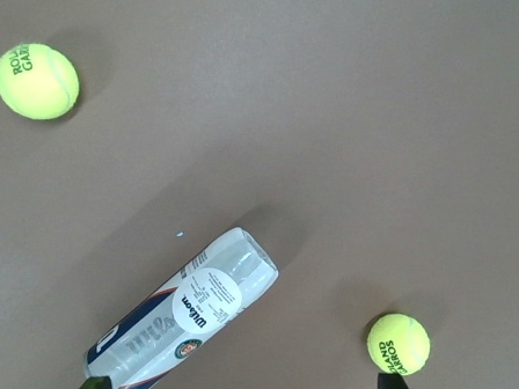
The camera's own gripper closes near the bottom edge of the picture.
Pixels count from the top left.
distance left right from fingers to the can near (x=231, y=274), in centimetres? Just the number. Use signs: + is left.
+3.0

If we only count the gripper's forward direction, how far is the can near (x=231, y=274) from the fingertips, in centimetres? Just the number.
27.2

